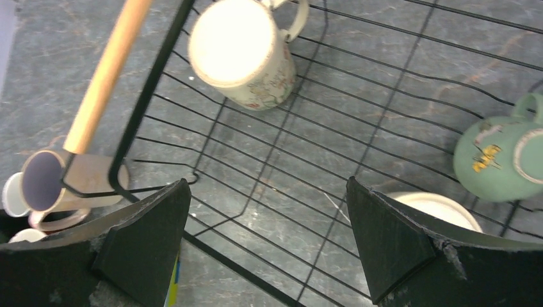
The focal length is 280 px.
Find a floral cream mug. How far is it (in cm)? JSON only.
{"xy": [240, 54], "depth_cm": 28.7}
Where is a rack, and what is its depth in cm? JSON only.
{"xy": [152, 86], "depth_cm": 29.9}
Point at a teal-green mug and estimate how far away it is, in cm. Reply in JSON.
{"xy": [505, 153], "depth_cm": 25.5}
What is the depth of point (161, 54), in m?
0.295
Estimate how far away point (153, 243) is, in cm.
10.3
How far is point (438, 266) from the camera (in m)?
0.068
